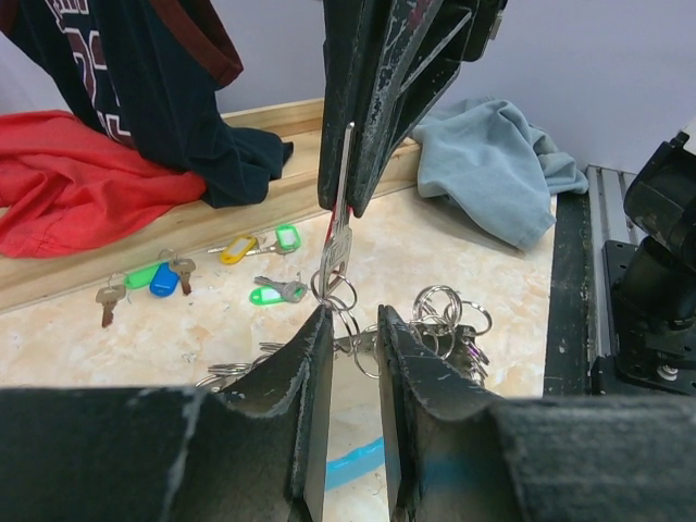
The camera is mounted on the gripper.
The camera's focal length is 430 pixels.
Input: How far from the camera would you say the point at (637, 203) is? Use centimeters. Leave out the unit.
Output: 33.7
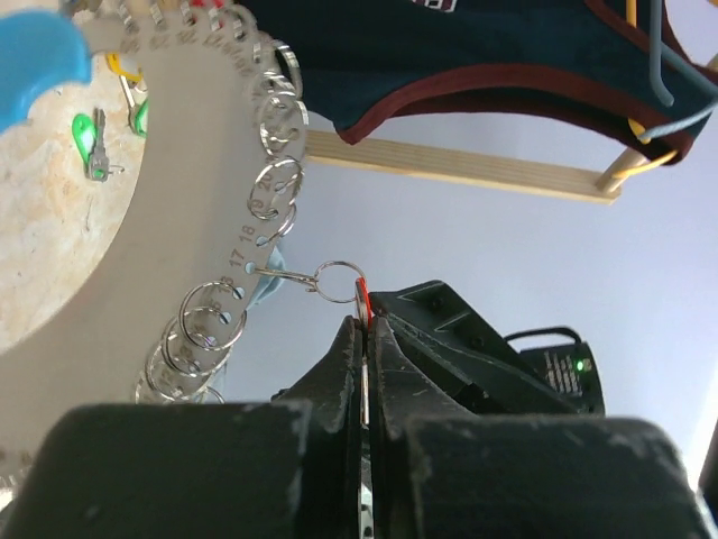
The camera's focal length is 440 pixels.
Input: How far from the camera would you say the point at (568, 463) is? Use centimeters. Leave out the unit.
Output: 3.1
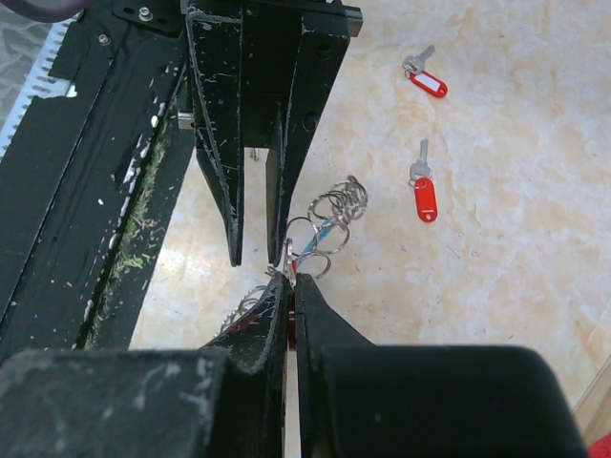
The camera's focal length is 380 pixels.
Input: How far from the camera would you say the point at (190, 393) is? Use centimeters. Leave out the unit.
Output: 3.2
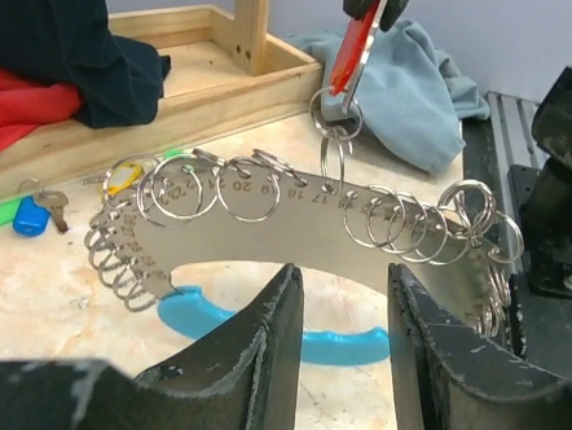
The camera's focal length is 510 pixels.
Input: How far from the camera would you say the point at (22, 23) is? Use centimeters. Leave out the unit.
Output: 37.0
